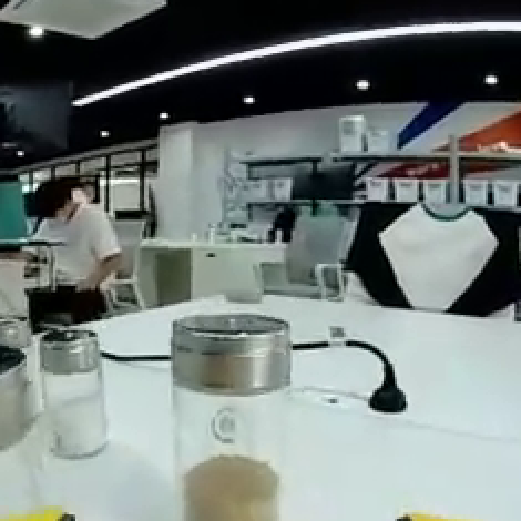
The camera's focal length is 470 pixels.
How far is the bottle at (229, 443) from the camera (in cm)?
20.8
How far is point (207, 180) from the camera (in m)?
6.255
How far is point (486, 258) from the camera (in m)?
1.041
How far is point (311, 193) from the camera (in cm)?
385.3
